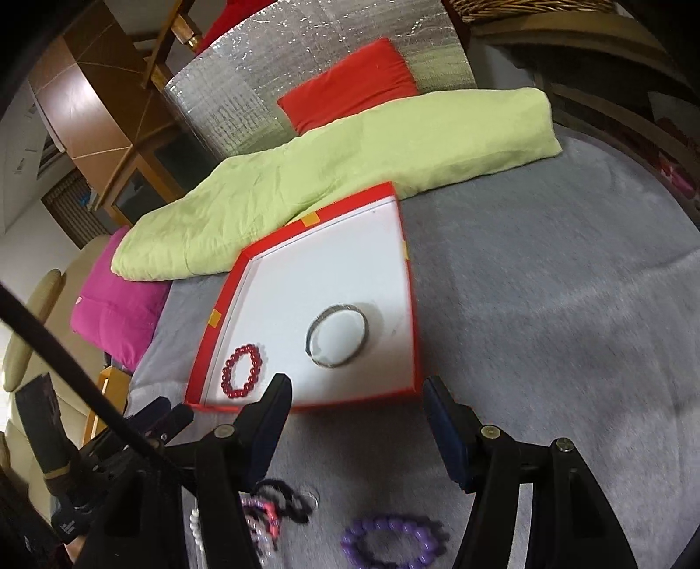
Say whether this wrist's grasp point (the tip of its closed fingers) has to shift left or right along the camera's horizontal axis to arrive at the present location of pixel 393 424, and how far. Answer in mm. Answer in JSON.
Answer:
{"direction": "right", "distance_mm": 26}

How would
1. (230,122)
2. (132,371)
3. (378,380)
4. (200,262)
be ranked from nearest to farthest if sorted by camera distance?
(378,380) → (200,262) → (132,371) → (230,122)

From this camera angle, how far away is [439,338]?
0.200m

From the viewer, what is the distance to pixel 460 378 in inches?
6.87

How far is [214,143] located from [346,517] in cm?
114.2

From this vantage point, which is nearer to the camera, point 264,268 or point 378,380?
point 378,380

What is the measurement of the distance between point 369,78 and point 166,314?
2.655 feet

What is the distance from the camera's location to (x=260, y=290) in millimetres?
351

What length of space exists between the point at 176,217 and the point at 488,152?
1.906ft

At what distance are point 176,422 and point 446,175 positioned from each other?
1.270 feet

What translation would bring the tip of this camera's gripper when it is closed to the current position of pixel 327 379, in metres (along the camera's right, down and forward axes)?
(-0.024, 0.023, 0.090)

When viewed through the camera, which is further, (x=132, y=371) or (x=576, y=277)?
(x=132, y=371)

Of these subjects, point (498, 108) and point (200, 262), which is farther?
point (200, 262)

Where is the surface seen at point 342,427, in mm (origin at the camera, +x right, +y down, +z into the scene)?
(-10, 91, 191)

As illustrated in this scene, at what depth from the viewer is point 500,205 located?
10.04 inches

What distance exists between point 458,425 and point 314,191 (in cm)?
35.5

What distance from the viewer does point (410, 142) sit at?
29.8cm

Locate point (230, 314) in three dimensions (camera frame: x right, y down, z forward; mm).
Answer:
(-177, 8, 355)

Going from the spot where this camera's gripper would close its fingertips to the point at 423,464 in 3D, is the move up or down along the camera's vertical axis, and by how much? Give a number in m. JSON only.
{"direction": "down", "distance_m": 0.065}

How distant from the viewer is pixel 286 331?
27.5 centimetres

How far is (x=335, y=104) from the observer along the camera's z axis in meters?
0.623

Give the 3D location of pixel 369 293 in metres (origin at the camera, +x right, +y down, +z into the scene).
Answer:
(0.014, -0.015, 0.254)

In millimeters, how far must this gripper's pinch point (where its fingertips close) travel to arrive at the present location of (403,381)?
72

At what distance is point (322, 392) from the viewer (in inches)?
8.41

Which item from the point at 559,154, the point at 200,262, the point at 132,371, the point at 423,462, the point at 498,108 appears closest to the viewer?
the point at 423,462

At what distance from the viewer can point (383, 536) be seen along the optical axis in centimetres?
12.7

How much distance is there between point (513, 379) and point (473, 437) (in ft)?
0.364
